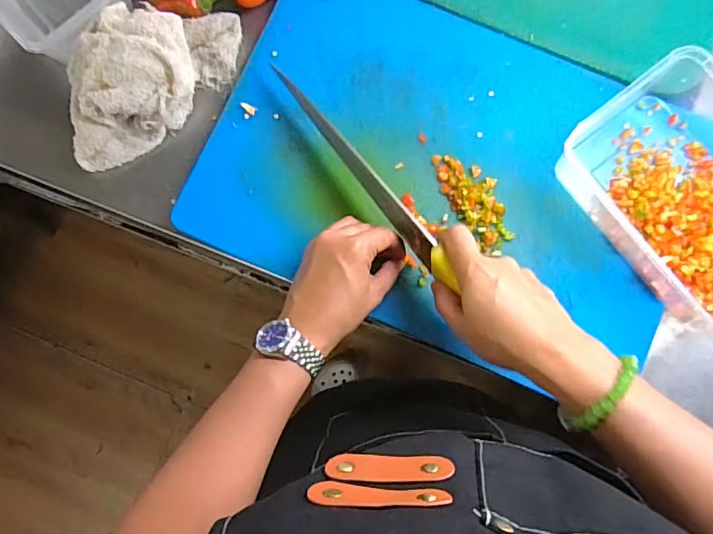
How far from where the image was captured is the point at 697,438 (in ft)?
0.99

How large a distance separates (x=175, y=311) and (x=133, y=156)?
0.95 metres

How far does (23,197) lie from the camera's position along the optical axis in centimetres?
116.7

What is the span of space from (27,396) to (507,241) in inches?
49.75

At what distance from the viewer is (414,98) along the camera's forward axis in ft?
1.65

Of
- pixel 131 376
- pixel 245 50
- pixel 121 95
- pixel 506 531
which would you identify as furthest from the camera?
pixel 131 376

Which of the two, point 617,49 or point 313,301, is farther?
point 617,49

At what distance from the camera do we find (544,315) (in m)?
0.36

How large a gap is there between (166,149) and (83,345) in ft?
3.27

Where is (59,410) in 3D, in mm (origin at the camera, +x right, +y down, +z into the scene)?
(-753, 364, 1280)

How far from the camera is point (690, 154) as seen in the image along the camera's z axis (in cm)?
49.2

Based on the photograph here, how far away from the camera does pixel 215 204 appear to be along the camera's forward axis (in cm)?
48.9

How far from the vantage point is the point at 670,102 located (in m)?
0.50

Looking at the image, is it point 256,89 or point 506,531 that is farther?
point 256,89

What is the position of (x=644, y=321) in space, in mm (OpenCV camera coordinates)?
(256, 49, 471)

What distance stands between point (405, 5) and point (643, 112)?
0.25 meters

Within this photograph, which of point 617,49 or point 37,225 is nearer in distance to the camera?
point 617,49

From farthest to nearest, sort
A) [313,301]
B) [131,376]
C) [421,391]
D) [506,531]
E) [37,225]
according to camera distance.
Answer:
1. [131,376]
2. [37,225]
3. [421,391]
4. [313,301]
5. [506,531]

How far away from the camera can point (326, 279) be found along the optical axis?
0.40 m

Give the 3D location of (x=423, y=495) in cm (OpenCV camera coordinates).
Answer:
(3.0, 10.3, 23.1)

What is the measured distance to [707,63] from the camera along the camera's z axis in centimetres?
45.0

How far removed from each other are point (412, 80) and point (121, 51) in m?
0.27

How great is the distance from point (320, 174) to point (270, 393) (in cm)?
22.0
